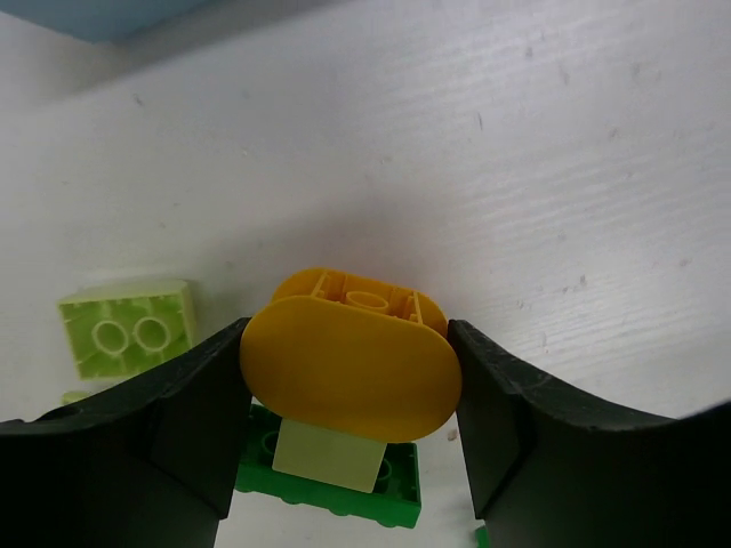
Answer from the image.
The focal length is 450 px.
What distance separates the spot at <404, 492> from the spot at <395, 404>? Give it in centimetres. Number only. 3.7
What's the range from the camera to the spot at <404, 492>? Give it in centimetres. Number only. 14.1
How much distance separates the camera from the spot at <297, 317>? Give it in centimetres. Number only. 11.9
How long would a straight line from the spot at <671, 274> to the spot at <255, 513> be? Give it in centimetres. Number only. 19.6
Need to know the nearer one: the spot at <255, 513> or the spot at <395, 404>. spot at <395, 404>
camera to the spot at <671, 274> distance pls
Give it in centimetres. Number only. 15.7
